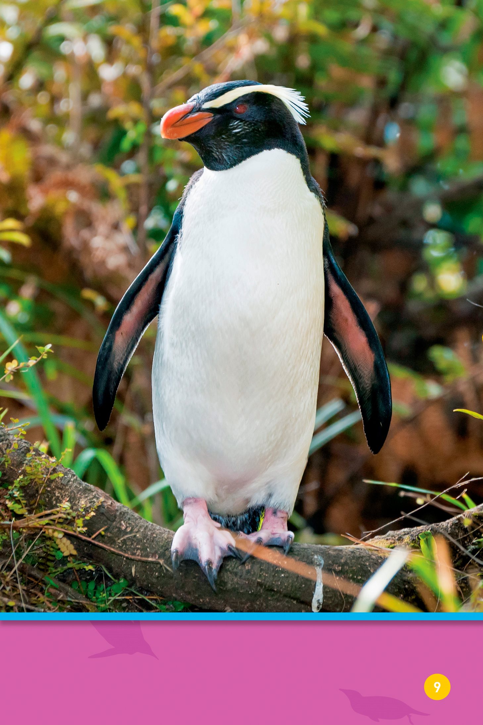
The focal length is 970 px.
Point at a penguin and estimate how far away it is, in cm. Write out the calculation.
Location: (242, 323)
Opposite edges: (213, 584), (249, 80)
Size in the image = sqrt((249 - 213)**2 + (584 - 80)**2) = 505 px
Actual size ~ 51.8 cm
Depth = focal length * actual size / size in the image = 970 * 51.8 / 505 = 99.5 cm
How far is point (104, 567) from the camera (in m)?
0.926
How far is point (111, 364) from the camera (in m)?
1.060
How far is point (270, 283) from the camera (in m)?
0.962
